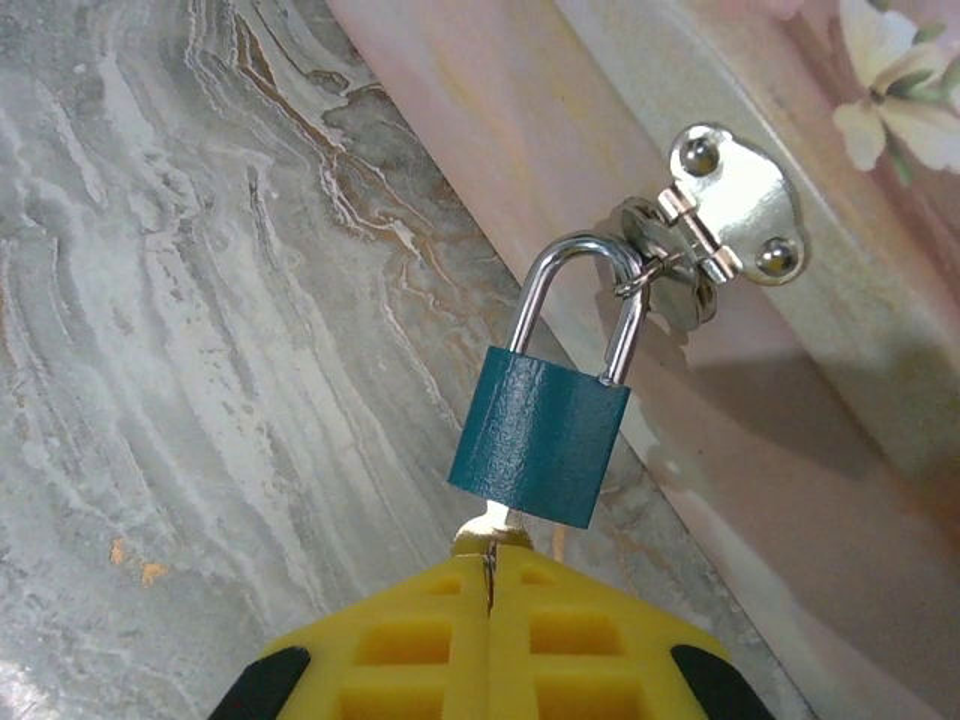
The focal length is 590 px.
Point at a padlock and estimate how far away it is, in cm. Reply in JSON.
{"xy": [542, 426], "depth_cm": 8.6}
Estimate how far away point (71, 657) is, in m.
0.11
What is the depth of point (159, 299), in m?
0.13
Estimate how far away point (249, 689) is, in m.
0.06
